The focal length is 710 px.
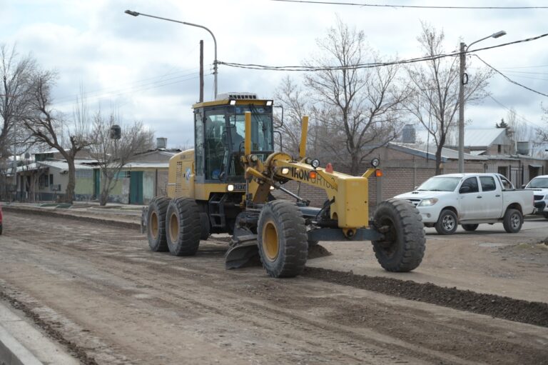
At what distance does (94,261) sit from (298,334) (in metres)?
7.87

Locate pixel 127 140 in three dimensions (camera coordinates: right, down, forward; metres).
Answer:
(-9.69, -2.78, 47.12)

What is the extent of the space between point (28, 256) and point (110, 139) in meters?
31.4

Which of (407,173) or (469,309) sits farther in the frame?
(407,173)

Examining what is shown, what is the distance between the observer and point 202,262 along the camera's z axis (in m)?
14.7

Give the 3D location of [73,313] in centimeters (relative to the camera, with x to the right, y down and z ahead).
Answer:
(-253, 165, 898)

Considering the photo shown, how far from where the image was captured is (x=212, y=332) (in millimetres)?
7871

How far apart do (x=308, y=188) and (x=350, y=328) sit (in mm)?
7510

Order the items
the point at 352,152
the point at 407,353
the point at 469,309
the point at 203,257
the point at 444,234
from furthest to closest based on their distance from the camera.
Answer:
the point at 352,152
the point at 444,234
the point at 203,257
the point at 469,309
the point at 407,353

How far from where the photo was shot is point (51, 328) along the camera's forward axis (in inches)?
316

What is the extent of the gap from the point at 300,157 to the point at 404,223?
316 cm

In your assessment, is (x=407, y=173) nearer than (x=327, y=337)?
No

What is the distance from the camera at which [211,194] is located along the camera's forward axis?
608 inches

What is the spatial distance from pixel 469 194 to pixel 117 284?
43.0 feet

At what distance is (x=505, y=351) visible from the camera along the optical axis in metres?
6.97

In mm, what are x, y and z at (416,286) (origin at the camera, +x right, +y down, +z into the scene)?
(2083, 1524, 10430)

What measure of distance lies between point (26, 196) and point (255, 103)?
53.0 m

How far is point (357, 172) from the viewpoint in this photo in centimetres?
3400

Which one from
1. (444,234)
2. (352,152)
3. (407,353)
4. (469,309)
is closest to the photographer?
(407,353)

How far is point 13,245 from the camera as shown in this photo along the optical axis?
59.3 feet

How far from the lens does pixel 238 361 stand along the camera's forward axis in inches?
263

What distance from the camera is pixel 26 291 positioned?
34.8 ft
